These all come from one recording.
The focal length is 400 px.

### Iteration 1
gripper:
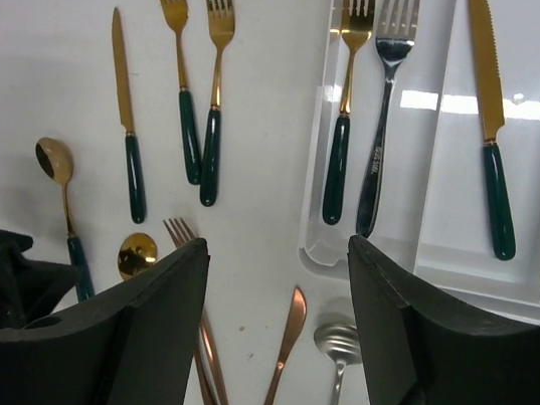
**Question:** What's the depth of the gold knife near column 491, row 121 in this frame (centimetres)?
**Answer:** Maybe 26.4 cm.

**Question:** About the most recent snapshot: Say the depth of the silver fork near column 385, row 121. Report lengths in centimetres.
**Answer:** Depth: 28.8 cm.

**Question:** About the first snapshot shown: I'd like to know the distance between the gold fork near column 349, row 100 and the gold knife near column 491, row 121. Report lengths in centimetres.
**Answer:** Around 10.0 cm, point to point.


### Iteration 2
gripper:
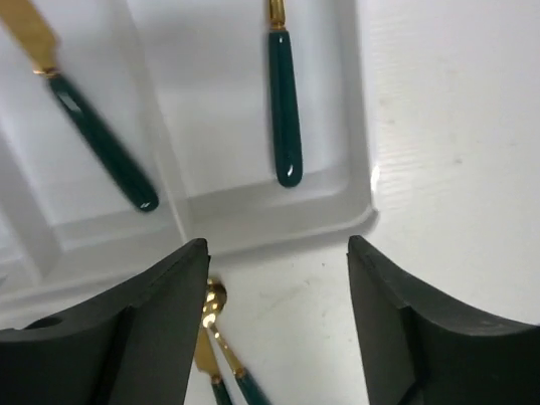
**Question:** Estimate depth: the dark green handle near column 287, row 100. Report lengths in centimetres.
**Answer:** Depth: 20.0 cm.

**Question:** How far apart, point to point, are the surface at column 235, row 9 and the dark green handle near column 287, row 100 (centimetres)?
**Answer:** Around 4.9 cm.


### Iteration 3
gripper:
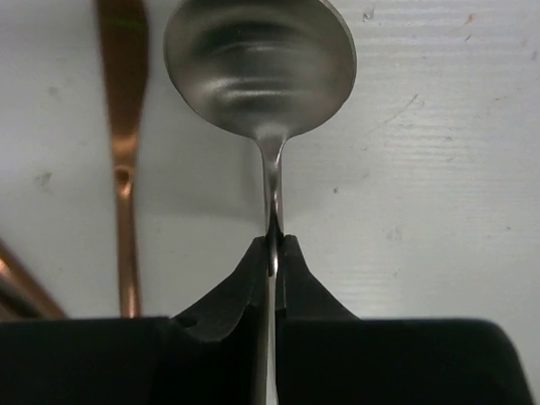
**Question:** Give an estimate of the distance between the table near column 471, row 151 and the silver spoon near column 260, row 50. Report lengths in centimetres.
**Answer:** I'd say 8.8 cm.


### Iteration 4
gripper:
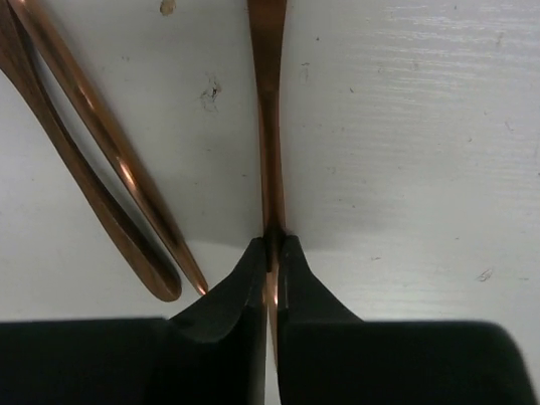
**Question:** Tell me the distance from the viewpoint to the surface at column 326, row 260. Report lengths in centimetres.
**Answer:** The camera is 15.2 cm from the surface at column 326, row 260.

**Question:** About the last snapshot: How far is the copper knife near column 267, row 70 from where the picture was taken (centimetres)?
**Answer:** Estimated at 11.5 cm.

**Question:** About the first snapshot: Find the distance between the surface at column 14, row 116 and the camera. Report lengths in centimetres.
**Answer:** It's about 42.1 cm away.

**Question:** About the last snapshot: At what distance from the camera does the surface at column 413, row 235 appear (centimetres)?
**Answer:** Estimated at 14.1 cm.

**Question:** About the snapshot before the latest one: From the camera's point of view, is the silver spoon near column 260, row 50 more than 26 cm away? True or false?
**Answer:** False

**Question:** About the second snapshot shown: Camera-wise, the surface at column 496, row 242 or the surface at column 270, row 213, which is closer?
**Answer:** The surface at column 270, row 213 is closest.

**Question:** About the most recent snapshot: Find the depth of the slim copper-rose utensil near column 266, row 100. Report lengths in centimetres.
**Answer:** The slim copper-rose utensil near column 266, row 100 sits about 12.0 cm away.

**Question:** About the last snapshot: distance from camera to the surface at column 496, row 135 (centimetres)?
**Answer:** I'd say 11.7 cm.

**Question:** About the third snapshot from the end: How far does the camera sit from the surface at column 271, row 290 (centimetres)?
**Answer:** Maybe 27.9 cm.

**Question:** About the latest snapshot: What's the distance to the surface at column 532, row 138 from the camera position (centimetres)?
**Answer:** Maybe 11.6 cm.

